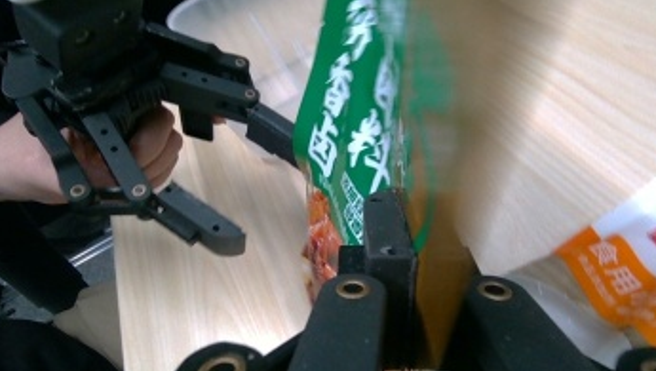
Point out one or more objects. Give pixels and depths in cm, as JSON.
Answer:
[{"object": "pouch", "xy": [354, 113], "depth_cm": 15.1}]

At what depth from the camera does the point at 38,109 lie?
0.626 feet

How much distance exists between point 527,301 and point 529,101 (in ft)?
0.89

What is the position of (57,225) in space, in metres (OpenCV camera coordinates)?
(-0.786, 0.117, 1.257)

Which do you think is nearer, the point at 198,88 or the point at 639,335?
the point at 639,335

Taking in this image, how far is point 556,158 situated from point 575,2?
0.18 metres

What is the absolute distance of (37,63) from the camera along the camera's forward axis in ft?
0.65

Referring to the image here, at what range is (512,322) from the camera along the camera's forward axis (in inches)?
2.33

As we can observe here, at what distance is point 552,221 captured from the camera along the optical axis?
23.4 cm

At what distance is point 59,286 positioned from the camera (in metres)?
0.53

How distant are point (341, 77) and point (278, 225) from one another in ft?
0.54

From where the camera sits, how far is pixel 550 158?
0.26m

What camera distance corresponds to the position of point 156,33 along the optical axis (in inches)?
8.72

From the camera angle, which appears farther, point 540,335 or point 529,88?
point 529,88

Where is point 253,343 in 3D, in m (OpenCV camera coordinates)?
(-0.044, 0.095, 0.251)

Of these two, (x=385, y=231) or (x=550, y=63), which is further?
(x=550, y=63)

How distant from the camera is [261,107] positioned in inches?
8.46

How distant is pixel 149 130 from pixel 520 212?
221 mm
